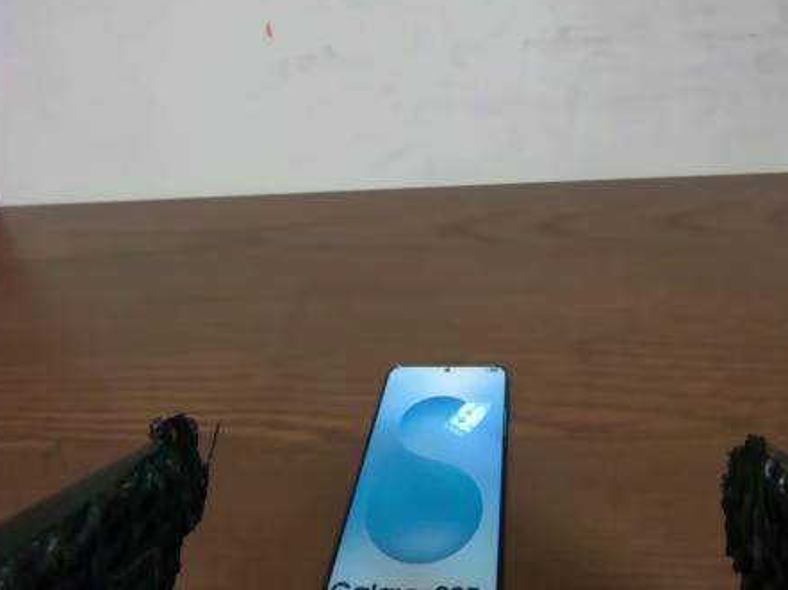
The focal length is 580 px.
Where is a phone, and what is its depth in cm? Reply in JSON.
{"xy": [421, 528], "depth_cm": 26.2}
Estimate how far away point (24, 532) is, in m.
0.06
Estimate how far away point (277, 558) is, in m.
0.26
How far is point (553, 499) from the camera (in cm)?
28.2
